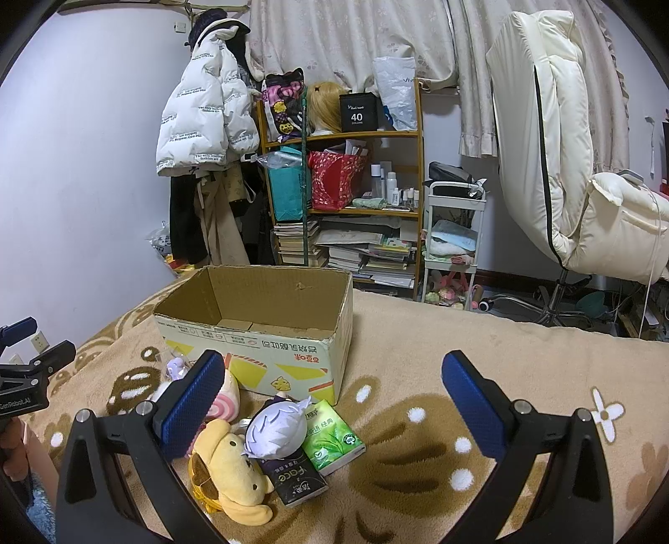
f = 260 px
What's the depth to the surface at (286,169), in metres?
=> 1.002 m
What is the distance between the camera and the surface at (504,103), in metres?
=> 0.584 m
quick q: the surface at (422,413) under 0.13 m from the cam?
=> No
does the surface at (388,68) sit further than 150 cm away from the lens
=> No
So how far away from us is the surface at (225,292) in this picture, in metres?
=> 0.417 m
